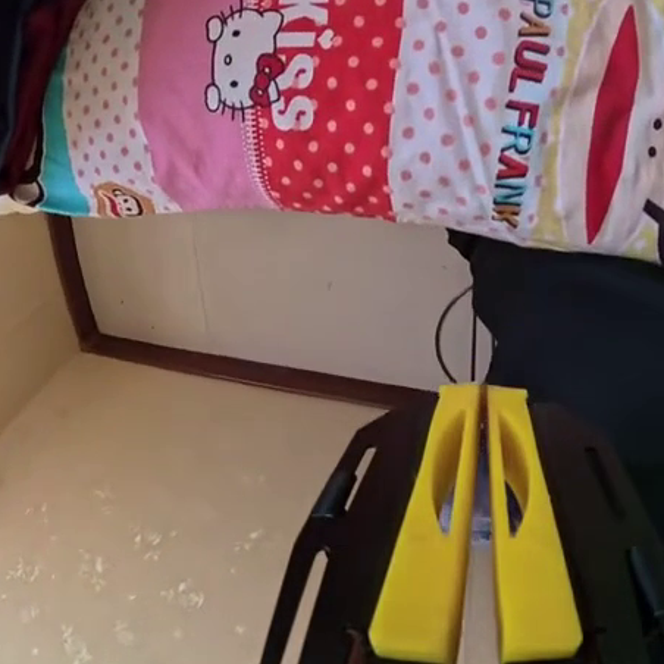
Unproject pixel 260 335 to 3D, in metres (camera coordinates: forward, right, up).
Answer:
(1.250, -0.210, -0.008)

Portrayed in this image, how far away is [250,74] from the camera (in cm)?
28.7

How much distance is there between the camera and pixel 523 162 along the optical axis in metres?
0.251

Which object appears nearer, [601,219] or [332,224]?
[601,219]

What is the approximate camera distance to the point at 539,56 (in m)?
0.214

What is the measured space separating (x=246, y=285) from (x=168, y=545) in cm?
67.5

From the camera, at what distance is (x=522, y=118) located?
0.236 metres

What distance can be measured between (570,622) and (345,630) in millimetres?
38

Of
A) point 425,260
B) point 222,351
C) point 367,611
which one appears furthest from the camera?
point 222,351

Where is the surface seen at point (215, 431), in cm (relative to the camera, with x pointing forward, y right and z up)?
(114.2, -33.2, -25.8)

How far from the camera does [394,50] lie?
24.7 cm

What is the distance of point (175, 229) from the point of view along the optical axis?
115.2cm

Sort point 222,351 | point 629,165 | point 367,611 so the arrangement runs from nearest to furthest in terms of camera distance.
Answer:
point 367,611 < point 629,165 < point 222,351

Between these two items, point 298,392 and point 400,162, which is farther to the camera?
point 298,392

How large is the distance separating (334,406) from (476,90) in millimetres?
1008

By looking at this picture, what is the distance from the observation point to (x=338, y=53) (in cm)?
26.0

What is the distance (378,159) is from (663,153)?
199 mm

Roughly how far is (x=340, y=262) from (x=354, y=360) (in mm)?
294

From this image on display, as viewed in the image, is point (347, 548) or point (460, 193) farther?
point (460, 193)

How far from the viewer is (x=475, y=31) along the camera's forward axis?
0.223 m

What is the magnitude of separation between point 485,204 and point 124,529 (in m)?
1.036

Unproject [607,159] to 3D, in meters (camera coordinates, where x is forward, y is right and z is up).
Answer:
(0.227, 0.173, 0.126)

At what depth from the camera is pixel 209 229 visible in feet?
3.647
